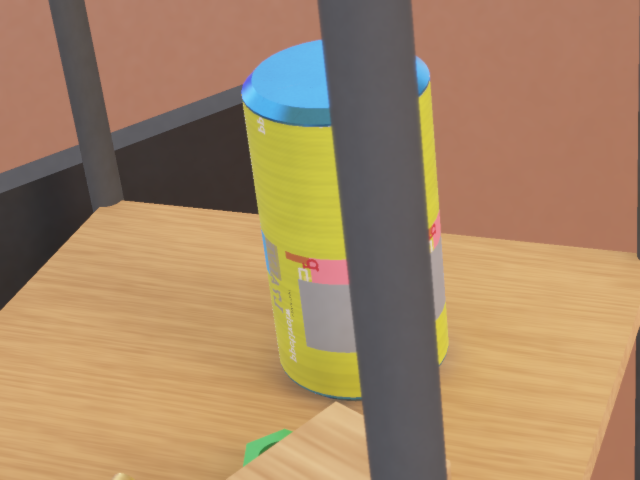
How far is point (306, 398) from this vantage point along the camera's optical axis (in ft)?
1.792

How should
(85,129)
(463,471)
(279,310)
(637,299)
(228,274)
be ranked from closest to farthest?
(463,471) < (279,310) < (637,299) < (228,274) < (85,129)

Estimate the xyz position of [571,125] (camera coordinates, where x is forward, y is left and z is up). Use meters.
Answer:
(3.127, -0.544, 0.247)

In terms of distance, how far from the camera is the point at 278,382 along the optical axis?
55.7 cm

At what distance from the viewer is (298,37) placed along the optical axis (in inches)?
145.59

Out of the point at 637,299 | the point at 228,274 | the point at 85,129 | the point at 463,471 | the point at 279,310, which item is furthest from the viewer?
the point at 85,129

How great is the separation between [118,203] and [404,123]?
459mm

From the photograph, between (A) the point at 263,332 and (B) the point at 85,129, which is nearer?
(A) the point at 263,332

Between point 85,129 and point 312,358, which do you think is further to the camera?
point 85,129

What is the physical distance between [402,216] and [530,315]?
33.1 cm

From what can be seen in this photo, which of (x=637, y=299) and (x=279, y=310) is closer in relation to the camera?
(x=279, y=310)

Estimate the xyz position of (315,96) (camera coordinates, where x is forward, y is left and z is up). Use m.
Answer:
(0.487, 0.002, 0.048)

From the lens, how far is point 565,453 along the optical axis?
1.653 ft

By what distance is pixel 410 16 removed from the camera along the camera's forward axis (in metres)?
0.242

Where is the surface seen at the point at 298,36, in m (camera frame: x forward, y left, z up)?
(3.704, 0.055, 0.521)

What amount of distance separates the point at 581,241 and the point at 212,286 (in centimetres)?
216.8

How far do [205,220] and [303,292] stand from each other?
162 mm

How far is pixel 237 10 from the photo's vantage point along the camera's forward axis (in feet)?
12.796

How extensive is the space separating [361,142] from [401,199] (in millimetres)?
13

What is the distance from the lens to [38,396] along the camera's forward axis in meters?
0.565

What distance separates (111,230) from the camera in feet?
2.204

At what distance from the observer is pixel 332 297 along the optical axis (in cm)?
51.4

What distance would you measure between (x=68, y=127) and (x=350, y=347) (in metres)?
2.935
